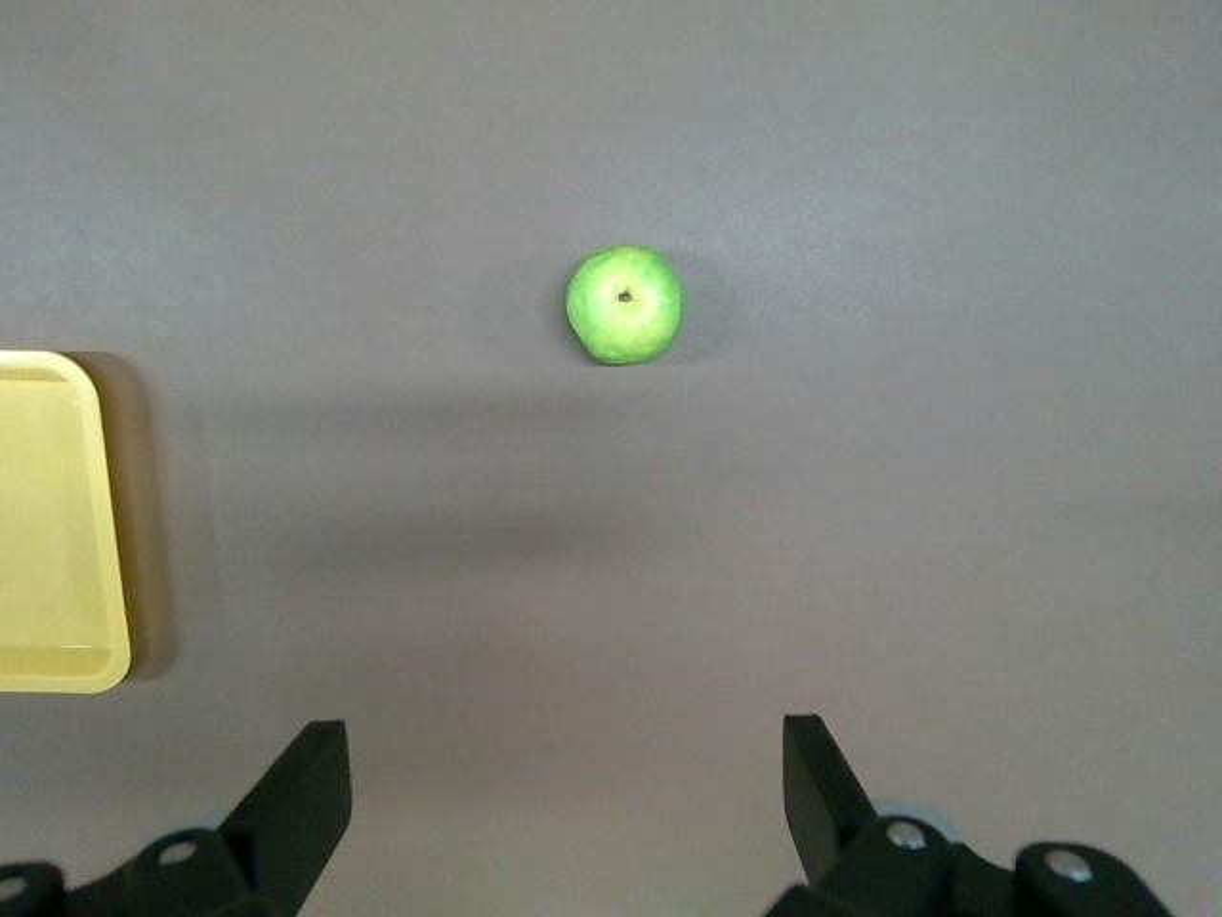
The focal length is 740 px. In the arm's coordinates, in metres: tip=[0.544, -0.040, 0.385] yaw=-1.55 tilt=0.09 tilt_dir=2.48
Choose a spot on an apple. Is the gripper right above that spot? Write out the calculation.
Apple: at (623, 304)
Where the gripper would land: (626, 443)
Error right in the image ≈ 0.001 m
Error up in the image ≈ 0.098 m
Image right, in the arm's axes = (cos(yaw), sin(yaw)) = (cos(-1.55), sin(-1.55)) = (0.021, -1.000)
Image up, in the arm's axes = (-sin(yaw), cos(yaw)) = (1.000, 0.021)
Move = error right × image right + error up × image up = 0.001 × (0.021, -1.000) + 0.098 × (1.000, 0.021) = (0.098, 0.001) m
New position = tip + move = (0.544, -0.040) + (0.098, 0.001) = (0.642, -0.039) m
Distance to move = √(0.098² + 0.001²) = 0.098 m
Lined up (within 0.02 m)? 0.098 ≥ 0.02, so no
